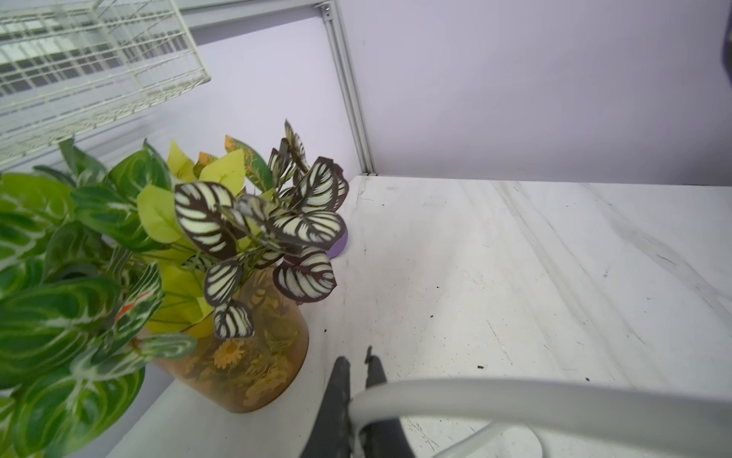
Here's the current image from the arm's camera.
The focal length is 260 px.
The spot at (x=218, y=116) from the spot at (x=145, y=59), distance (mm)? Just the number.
104

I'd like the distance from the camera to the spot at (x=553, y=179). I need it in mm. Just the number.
559

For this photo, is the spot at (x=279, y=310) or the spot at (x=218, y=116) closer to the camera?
spot at (x=279, y=310)

